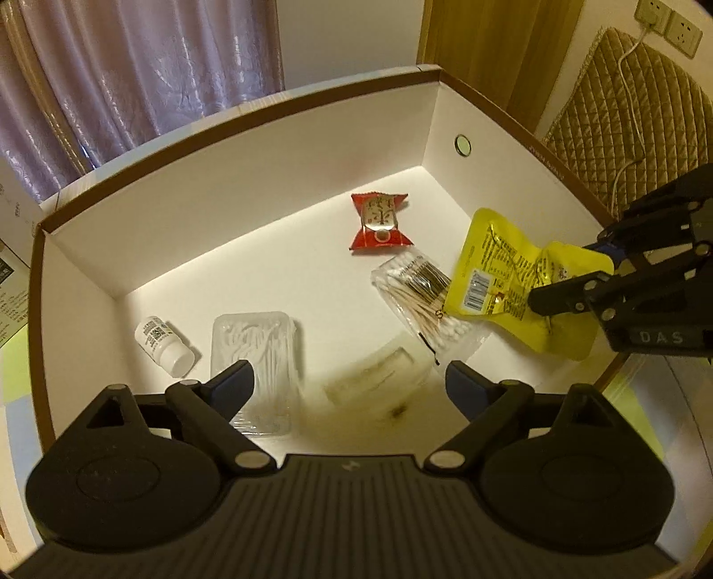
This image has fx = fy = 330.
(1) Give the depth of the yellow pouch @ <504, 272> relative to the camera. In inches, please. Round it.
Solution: 8 inches
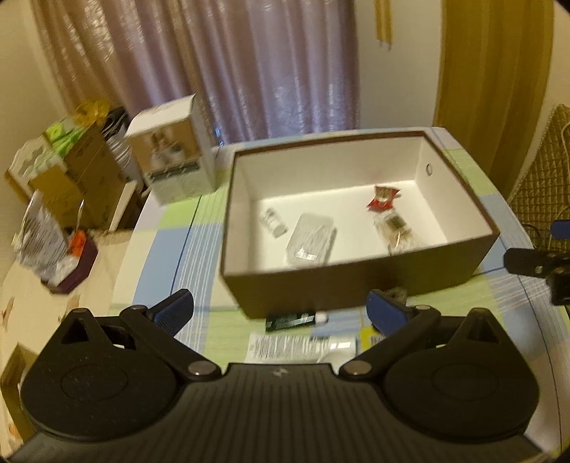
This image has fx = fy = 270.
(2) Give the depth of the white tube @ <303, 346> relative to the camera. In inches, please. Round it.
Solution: 12 inches
